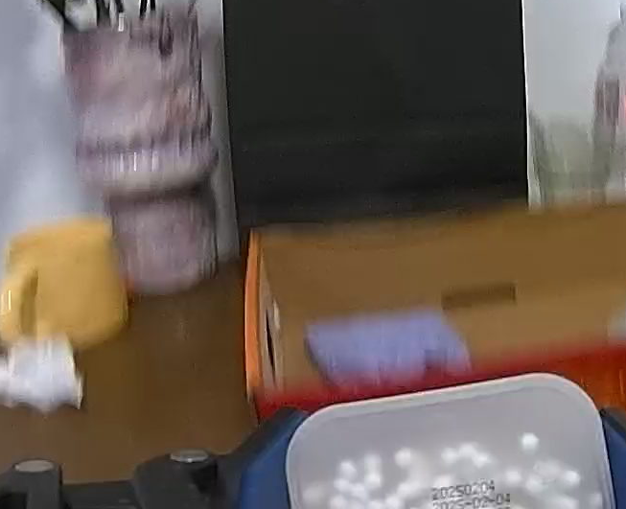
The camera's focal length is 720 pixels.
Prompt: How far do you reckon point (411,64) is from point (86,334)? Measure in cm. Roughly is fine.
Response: I'd say 34cm.

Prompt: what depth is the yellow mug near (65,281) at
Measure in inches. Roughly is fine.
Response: I'd say 21in.

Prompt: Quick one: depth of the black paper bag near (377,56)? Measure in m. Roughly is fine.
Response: Approximately 0.58m.

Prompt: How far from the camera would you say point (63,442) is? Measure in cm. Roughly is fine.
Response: About 42cm.

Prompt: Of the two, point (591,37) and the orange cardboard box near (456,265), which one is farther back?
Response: My answer is point (591,37).

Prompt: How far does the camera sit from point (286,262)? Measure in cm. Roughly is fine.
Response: Around 52cm.

